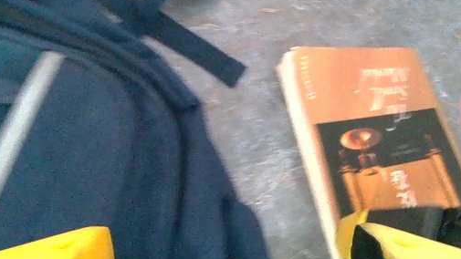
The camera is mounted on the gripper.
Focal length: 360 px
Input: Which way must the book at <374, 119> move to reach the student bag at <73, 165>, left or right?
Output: left
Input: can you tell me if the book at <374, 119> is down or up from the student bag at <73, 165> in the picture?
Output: up
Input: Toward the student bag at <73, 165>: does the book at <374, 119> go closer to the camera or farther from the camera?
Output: closer
